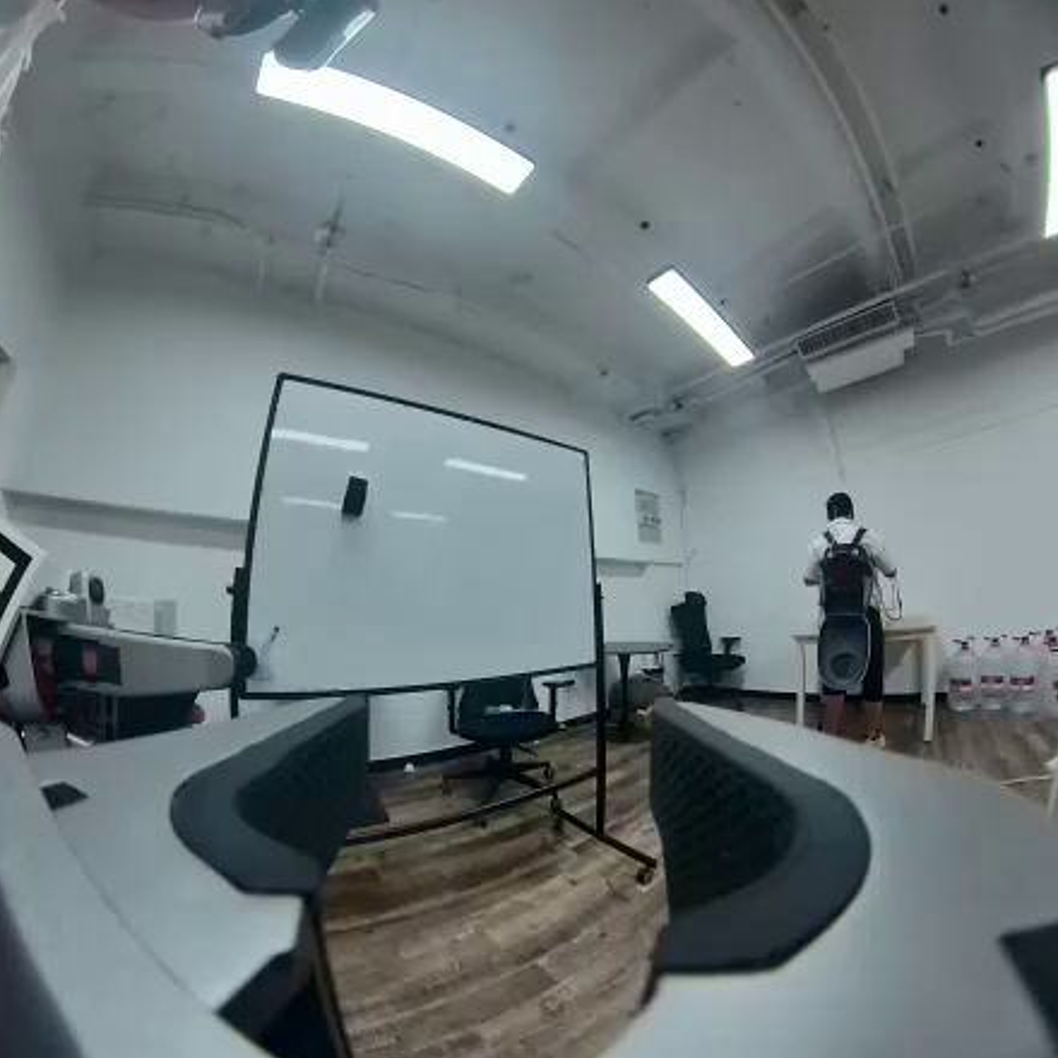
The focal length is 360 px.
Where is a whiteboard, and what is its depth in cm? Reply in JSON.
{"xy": [419, 549], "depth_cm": 108.4}
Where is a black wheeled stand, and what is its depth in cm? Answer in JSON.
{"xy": [599, 801], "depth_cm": 131.3}
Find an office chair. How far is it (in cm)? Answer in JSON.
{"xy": [503, 717], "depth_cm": 196.0}
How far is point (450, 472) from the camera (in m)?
1.193
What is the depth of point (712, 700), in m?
3.355
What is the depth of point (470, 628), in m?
1.128
